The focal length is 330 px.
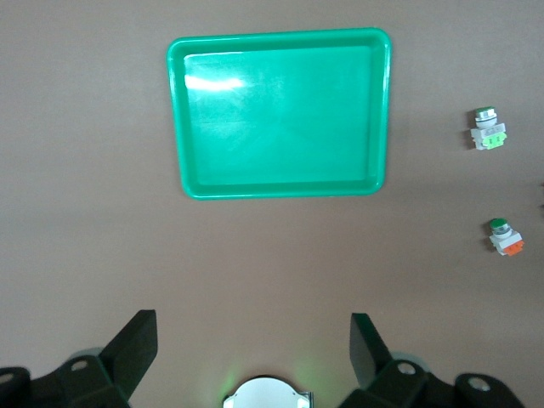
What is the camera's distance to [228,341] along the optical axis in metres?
0.68

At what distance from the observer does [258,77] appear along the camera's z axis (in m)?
0.52

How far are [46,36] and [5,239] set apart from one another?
377mm

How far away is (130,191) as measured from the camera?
0.58 metres

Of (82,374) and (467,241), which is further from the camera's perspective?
(467,241)

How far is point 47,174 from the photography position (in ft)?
1.90

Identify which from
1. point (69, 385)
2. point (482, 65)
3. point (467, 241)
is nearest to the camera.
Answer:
point (69, 385)

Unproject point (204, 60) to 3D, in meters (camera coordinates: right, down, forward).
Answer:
(-0.110, -0.230, 0.514)

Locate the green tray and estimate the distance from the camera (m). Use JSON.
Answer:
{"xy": [280, 115], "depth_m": 0.538}

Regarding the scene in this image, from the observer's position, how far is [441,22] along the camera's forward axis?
1.613 ft

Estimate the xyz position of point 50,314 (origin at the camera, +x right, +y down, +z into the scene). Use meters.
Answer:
(-0.460, 0.220, 0.670)

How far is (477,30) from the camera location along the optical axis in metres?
0.49

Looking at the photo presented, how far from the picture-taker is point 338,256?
614 mm

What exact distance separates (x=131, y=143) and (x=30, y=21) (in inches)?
8.94

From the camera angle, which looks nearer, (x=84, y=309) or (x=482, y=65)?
(x=482, y=65)

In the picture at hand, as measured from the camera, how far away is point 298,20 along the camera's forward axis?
0.50 meters

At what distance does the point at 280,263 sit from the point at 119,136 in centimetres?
36.1

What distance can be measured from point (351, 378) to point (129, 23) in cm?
78.4
